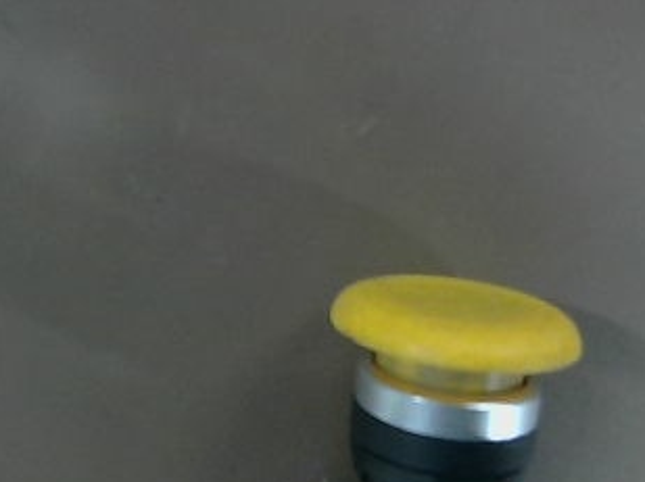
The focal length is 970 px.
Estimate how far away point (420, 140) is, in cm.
17.2
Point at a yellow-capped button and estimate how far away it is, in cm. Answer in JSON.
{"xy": [424, 324], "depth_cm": 14.1}
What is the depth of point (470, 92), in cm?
17.2
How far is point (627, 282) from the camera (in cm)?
17.7
